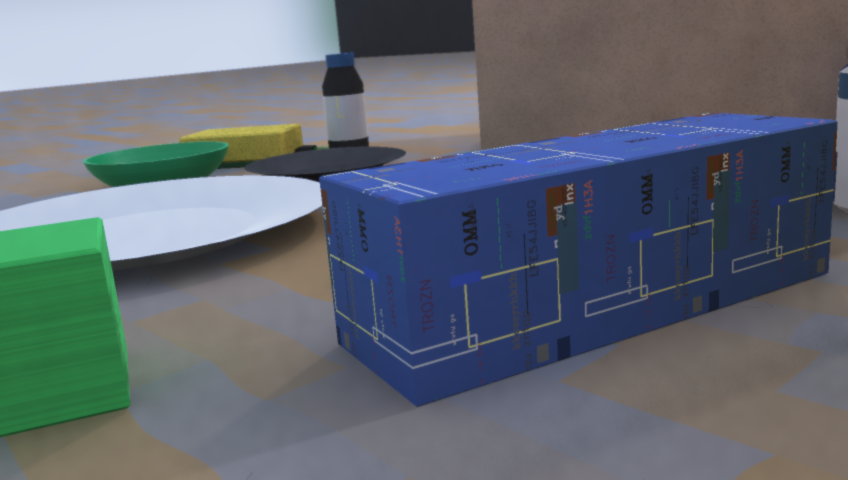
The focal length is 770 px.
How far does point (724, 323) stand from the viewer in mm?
293

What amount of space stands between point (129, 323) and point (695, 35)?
0.359 meters

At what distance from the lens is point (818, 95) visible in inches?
18.06

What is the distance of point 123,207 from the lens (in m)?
0.576

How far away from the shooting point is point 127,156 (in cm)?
73.2

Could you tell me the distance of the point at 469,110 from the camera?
117.2 cm

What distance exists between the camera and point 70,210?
1.845 feet

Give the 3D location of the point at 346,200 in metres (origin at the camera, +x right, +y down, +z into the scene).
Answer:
(-0.027, -0.014, 0.264)

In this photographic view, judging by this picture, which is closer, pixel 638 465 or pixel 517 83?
pixel 638 465

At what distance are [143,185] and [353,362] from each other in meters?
0.393

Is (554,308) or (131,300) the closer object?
(554,308)

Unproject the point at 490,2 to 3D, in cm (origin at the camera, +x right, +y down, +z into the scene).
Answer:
(4.2, -15.1, 48.6)

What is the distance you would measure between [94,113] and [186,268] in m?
1.542

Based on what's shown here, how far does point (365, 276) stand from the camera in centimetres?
26.2

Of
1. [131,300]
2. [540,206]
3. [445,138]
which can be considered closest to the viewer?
[540,206]

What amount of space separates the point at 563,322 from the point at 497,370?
0.099 feet

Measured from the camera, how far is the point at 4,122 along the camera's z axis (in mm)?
1733
